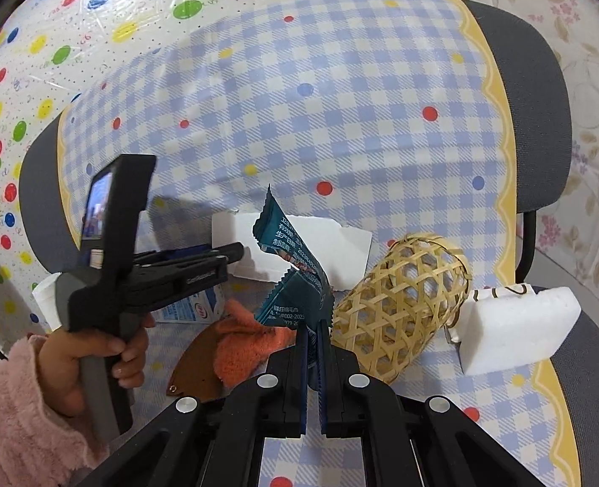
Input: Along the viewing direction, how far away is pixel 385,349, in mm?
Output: Close to 145 mm.
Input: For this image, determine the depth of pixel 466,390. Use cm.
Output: About 15.4 cm from the camera.
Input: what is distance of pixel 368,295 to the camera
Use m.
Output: I'd estimate 0.175 m.
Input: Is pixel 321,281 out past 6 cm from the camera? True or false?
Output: true
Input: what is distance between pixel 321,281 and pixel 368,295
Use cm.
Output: 6.4 cm
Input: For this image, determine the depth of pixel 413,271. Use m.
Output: Depth: 0.180 m.
